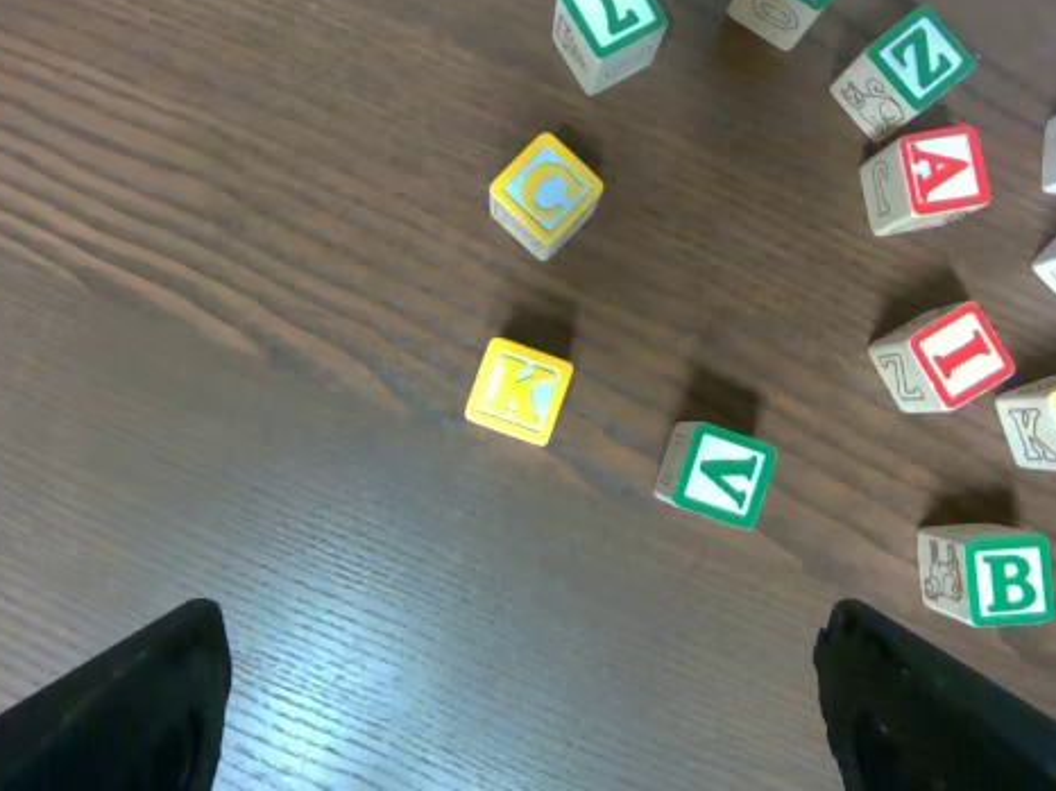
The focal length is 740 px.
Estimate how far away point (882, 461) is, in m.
0.282
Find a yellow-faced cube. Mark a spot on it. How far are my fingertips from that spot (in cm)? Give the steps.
Where the fingertips would meet: pixel (510, 644), depth ≈ 9.5 cm
Yellow-faced cube: pixel (520, 390), depth ≈ 25.1 cm
Ahead = object depth − fingertip depth = 25.1 − 9.5 = 15.6 cm
Right of the fingertips ≈ 0.2 cm
Down from the fingertips ≈ -3.1 cm
Straight-line distance = √(ahead² + right² + down²) = √(15.6² + 0.2² + (-3.1)²) = 15.9 cm
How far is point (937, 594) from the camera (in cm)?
27.0
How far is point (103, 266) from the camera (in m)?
0.280
